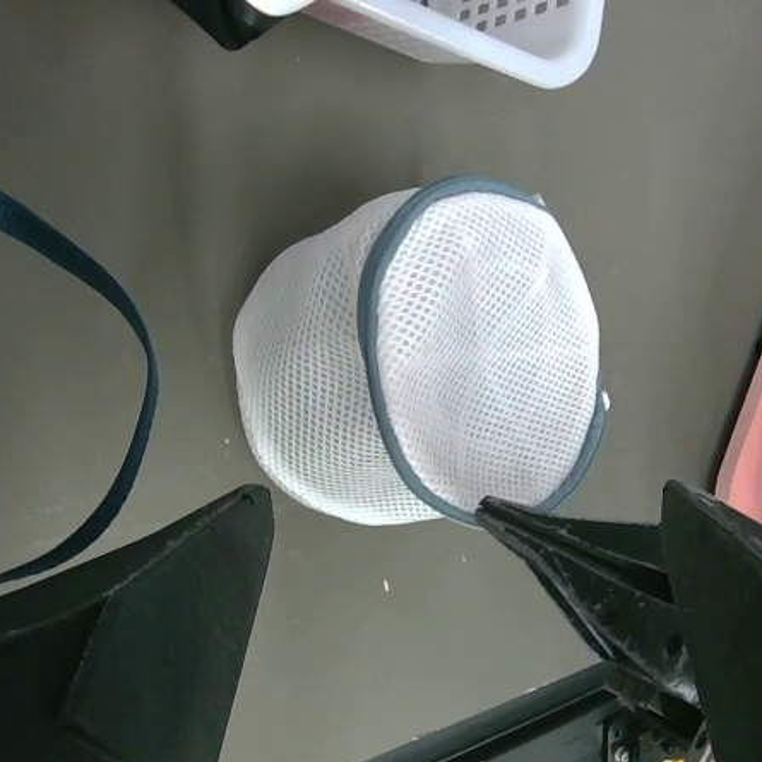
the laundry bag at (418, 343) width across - 0.189 meters
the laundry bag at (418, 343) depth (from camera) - 0.266 meters
